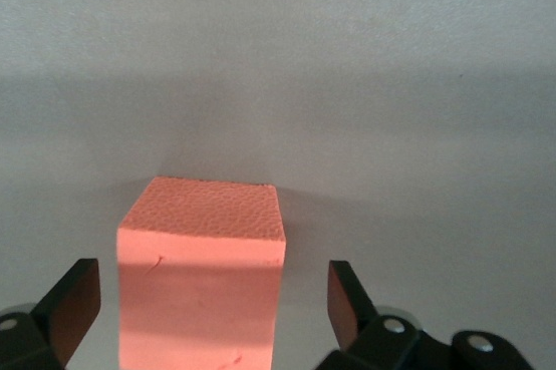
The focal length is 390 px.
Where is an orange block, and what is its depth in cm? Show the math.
Location: (202, 244)
Edge pixels: (119, 274), (280, 274)
Size in the image = 280 - 119 = 161 px
Actual size ≈ 5.7 cm
Distance = focal length × actual size / size in the image = 390 × 5.7 / 161 = 13.8 cm
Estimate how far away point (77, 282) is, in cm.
13.1
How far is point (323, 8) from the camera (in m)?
0.17
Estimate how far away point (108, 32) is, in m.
0.18
